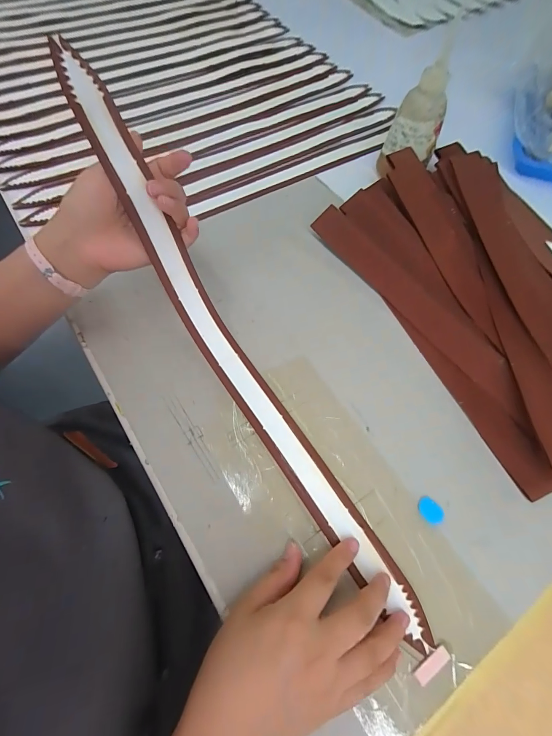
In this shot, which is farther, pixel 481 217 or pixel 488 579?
pixel 481 217

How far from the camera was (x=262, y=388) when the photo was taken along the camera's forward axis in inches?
13.35

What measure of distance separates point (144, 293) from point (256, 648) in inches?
12.94

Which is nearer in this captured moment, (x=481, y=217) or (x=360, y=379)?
(x=360, y=379)

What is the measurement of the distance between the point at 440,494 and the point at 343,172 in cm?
44.6

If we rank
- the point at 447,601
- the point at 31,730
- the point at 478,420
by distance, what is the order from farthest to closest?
the point at 478,420 → the point at 447,601 → the point at 31,730

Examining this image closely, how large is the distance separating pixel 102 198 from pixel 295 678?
0.375 metres

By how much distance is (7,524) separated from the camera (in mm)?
198

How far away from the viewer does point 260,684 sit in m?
0.204

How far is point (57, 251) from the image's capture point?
28.2cm

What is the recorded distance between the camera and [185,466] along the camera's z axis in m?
0.304

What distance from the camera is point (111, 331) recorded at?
364 millimetres

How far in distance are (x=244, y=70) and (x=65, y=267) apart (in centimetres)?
55.6

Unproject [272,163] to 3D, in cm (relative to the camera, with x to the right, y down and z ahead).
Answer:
(-0.5, -29.5, 48.5)

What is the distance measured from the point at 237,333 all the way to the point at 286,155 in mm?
311

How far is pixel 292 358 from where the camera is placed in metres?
0.357

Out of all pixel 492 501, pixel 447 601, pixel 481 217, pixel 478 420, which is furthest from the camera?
pixel 481 217

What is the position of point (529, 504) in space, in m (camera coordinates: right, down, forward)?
(0.225, 0.121, 0.298)

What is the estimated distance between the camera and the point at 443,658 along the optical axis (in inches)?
9.89

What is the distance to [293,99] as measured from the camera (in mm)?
549

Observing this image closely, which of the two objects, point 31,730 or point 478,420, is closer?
point 31,730

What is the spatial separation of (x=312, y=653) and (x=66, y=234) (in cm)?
35.7

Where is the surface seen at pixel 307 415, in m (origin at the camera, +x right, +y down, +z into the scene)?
(0.031, 0.046, 0.327)
